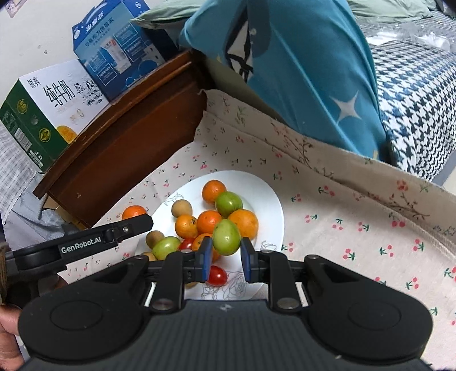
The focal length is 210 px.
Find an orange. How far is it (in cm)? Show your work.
Position in the image: (213, 188)
Endpoints: (204, 200), (221, 181)
Span in the image = √((221 - 204)² + (200 - 181)²) = 25 px
Physical span ≈ 3.1 cm
Distance from the camera = focal length × physical span / span in the image = 210 × 3.1 / 25 = 26.0 cm
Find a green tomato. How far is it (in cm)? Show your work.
Position in the image: (228, 202)
Endpoints: (216, 209), (239, 196)
Span in the image = √((239 - 216)² + (209 - 196)²) = 26 px
Physical span ≈ 2.9 cm
Distance from the camera = focal length × physical span / span in the image = 210 × 2.9 / 26 = 23.4 cm
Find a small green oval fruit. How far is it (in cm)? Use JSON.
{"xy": [168, 245], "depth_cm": 24.0}
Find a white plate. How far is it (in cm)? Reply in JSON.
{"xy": [258, 197], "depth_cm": 24.2}
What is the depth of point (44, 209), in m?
0.527
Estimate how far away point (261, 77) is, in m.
0.174
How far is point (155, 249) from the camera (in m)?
0.240
